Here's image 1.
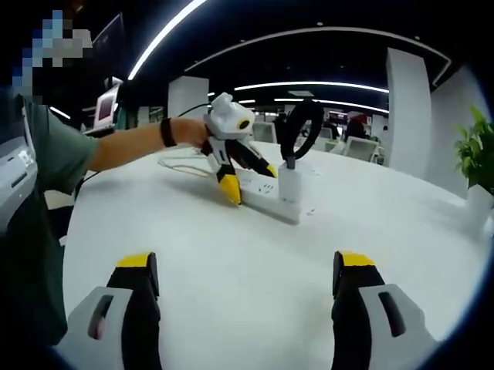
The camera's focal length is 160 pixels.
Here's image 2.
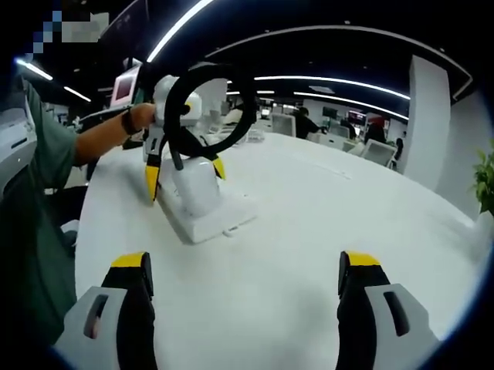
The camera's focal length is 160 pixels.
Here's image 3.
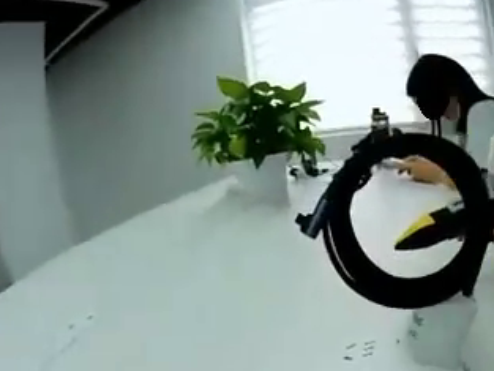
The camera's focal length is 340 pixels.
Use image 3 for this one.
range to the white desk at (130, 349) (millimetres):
313
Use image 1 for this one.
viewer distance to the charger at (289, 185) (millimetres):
218
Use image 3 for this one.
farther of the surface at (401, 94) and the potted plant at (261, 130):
surface at (401, 94)
